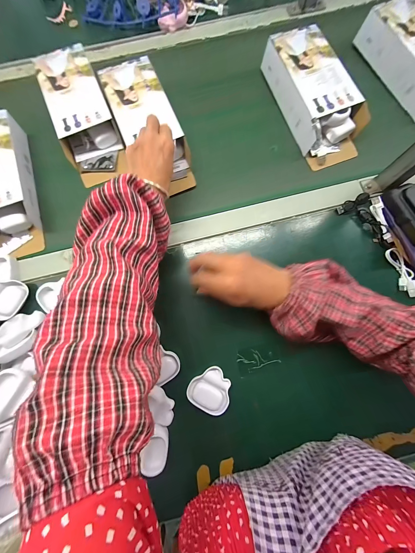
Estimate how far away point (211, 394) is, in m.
0.319
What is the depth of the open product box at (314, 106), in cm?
40.8
